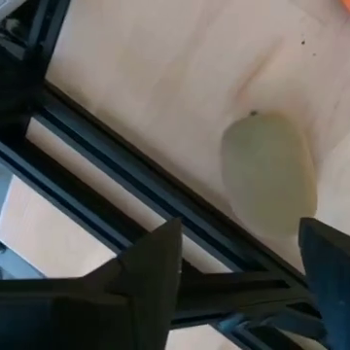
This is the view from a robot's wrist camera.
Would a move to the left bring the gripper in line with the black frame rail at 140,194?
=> Yep.
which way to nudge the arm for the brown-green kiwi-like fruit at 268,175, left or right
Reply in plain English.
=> Aligning the TCP with the brown-green kiwi-like fruit at 268,175 requires a shift to the right.
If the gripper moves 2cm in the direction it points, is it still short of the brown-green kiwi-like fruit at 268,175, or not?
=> Yep.
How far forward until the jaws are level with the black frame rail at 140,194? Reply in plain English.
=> Measured along the approach axis, the fingertips are short of the black frame rail at 140,194 by 3.9in.
